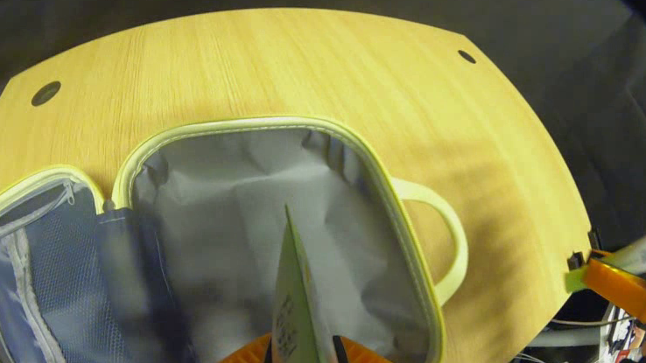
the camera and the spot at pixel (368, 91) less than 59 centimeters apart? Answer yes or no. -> yes
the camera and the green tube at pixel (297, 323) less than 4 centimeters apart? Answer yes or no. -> no
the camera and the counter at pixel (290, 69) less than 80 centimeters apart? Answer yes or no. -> yes
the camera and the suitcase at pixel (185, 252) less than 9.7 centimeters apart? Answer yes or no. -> no
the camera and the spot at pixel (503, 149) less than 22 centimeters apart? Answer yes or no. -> no
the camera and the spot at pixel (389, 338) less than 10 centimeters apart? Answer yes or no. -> no
